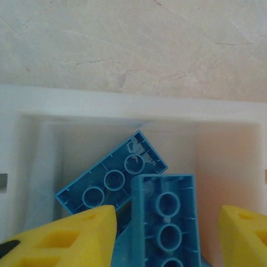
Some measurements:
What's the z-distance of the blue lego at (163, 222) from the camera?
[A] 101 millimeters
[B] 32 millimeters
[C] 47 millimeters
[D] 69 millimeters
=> [A] 101 millimeters
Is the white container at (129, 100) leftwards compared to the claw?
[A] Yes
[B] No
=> [A] Yes
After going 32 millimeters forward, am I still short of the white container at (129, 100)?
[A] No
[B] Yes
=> [A] No
